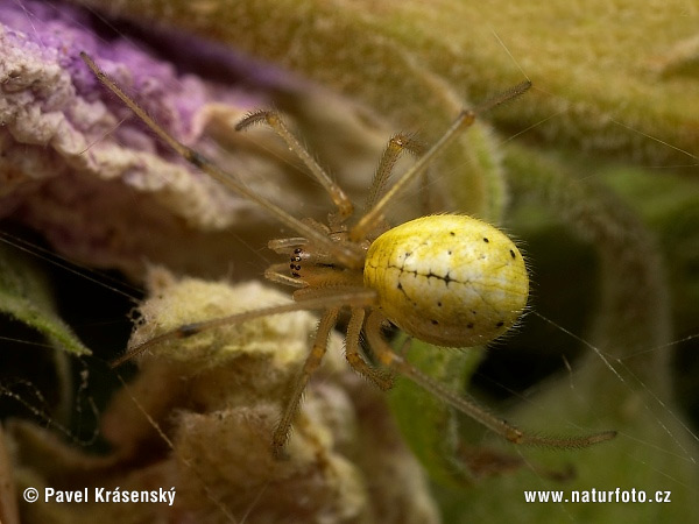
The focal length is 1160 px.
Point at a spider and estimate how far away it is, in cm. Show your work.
Pixel: (383, 271)
Edges: (85, 62), (612, 434)
Span in the image = √((612 - 85)² + (434 - 62)²) = 645 px
Physical span ≈ 1.9 cm
Distance = focal length × physical span / span in the image = 1160 × 1.9 / 645 = 3.4 cm
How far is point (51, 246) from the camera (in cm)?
3.4
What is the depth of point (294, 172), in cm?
3.8
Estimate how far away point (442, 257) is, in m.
0.032
